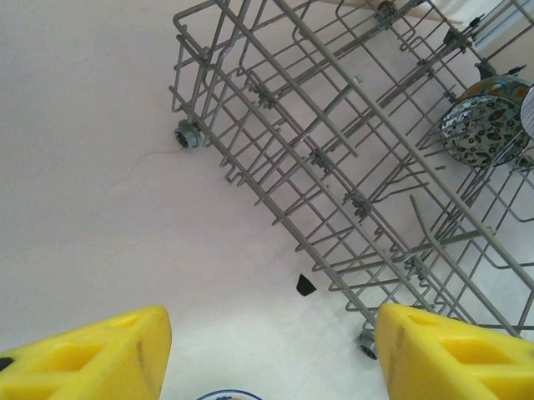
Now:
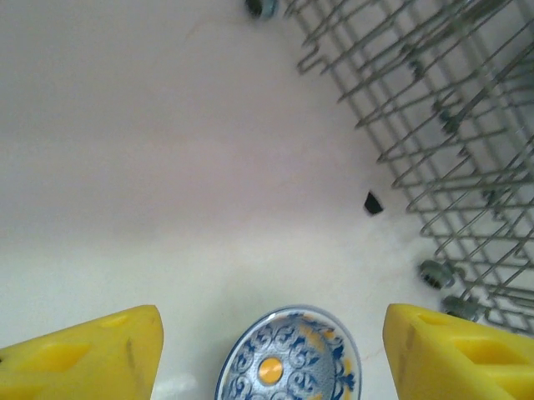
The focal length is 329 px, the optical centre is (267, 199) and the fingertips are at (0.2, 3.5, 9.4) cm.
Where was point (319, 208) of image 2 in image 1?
[254, 295]
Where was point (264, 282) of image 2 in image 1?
[205, 369]
